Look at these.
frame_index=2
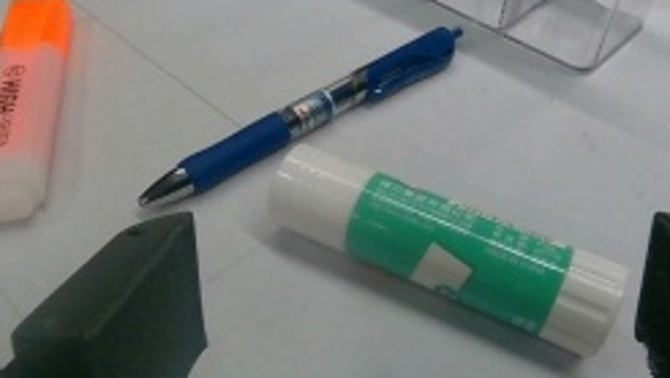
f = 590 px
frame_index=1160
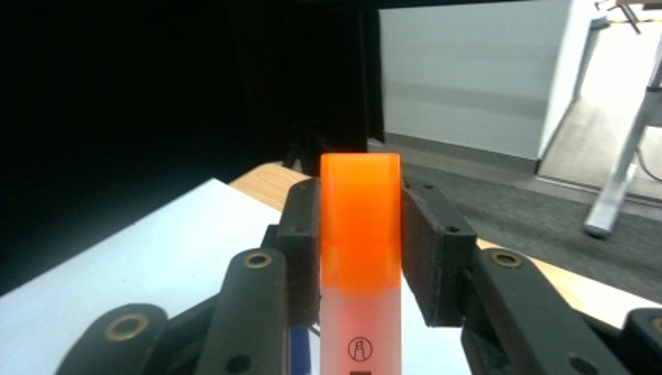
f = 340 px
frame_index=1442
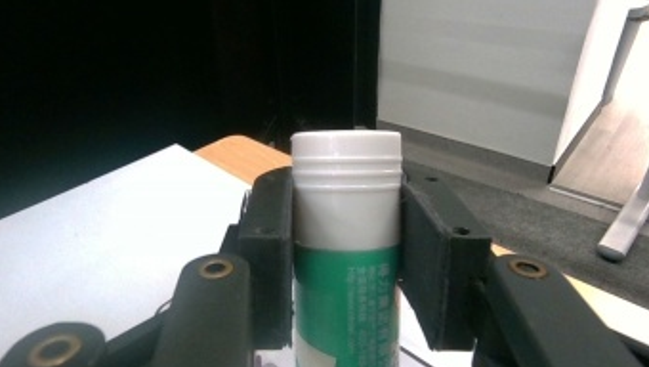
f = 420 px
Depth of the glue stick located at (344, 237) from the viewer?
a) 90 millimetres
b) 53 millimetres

a

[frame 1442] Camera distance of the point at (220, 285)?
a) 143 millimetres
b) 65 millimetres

b

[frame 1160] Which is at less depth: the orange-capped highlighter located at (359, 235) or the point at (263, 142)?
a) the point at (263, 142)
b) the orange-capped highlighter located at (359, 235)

b

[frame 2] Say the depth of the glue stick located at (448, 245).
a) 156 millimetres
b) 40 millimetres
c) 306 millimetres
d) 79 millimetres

a

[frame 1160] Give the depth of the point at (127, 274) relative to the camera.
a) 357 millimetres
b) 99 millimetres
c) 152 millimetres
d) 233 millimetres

a

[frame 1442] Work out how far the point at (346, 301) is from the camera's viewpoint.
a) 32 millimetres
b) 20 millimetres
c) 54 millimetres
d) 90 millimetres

d

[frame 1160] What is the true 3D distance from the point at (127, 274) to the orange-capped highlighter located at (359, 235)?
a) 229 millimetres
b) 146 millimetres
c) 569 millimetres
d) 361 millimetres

d

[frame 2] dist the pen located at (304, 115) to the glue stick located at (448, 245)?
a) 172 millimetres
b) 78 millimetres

b

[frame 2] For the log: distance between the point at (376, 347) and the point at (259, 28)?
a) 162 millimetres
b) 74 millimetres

a

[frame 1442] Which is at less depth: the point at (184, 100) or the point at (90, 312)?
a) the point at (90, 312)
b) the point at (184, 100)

a

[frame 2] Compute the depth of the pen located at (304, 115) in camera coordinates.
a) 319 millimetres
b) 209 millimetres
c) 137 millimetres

b

